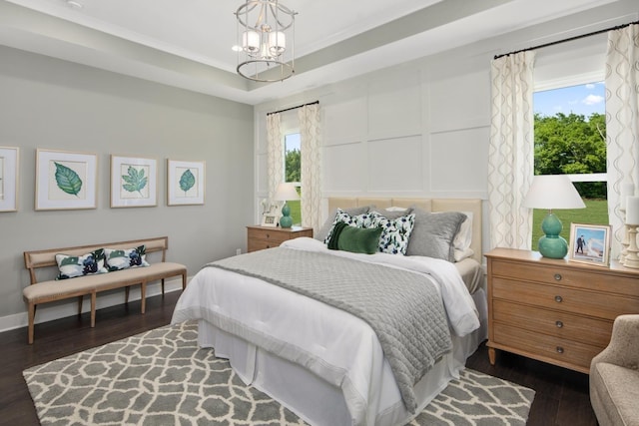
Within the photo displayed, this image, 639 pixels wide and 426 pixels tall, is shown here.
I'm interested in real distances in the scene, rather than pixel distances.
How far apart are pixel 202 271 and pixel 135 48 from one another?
2.63 metres

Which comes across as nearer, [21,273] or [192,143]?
[21,273]

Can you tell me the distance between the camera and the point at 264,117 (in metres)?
5.34

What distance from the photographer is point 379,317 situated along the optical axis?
1.69 meters

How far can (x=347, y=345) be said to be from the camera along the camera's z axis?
1624 mm

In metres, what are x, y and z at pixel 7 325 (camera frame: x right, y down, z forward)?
(-3.04, 1.10, 3.27)

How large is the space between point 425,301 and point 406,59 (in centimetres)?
272

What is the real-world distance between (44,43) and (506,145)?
14.3ft

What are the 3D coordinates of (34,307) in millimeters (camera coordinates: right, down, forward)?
(-2614, 870, 3078)

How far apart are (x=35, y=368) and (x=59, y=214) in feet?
5.64

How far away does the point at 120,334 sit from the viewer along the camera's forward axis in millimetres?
3119

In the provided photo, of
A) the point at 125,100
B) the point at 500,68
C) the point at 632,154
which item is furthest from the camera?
the point at 125,100

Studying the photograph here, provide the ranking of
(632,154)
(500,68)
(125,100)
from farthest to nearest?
(125,100), (500,68), (632,154)

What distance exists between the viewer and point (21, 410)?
202 cm

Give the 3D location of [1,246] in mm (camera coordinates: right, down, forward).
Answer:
(-3075, 328, 3246)

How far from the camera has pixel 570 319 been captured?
7.18 feet

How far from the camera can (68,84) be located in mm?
3602

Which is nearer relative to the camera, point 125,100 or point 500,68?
point 500,68

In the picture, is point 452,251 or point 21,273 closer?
point 452,251

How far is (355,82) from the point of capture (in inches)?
161

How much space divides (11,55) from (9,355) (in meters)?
2.78

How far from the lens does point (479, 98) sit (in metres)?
3.17

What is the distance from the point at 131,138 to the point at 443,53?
12.1ft
